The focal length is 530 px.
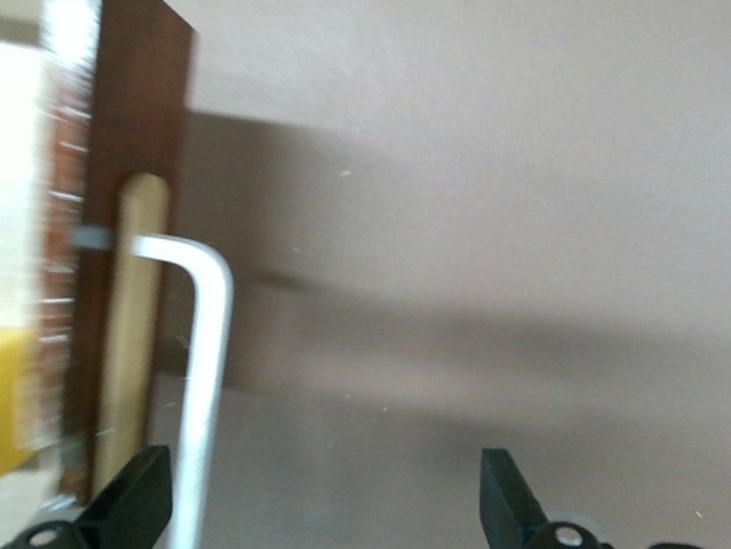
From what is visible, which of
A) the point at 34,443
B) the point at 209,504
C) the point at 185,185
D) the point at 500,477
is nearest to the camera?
the point at 500,477

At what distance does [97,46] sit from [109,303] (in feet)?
0.259

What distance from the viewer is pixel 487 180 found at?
1.042ft

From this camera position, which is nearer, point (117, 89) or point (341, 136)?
point (117, 89)

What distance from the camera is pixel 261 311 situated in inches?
13.32

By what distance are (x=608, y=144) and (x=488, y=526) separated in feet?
0.813

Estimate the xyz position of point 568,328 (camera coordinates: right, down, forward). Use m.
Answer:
(0.126, 0.033, 0.328)

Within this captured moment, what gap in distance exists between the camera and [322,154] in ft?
1.053

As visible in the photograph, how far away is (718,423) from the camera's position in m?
0.331

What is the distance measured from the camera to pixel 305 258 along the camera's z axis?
1.087 feet

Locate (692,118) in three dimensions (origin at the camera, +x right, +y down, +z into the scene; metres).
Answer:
(0.191, -0.091, 0.305)

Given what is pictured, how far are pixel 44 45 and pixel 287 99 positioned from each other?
142mm

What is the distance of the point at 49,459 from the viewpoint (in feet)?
0.532

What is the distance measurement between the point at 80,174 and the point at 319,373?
0.725 ft

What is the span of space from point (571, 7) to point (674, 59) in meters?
0.067

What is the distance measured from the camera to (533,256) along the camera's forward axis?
12.71 inches

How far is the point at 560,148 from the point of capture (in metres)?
0.312

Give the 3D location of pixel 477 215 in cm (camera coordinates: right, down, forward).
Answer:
(6.8, -3.6, 32.1)

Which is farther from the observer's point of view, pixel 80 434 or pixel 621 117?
pixel 621 117

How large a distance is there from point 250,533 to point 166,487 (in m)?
0.246

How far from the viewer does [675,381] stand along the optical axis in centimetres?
32.9

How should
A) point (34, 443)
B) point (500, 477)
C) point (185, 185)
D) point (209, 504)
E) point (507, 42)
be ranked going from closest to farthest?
point (500, 477) → point (34, 443) → point (507, 42) → point (185, 185) → point (209, 504)

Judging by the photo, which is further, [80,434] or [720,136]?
[720,136]
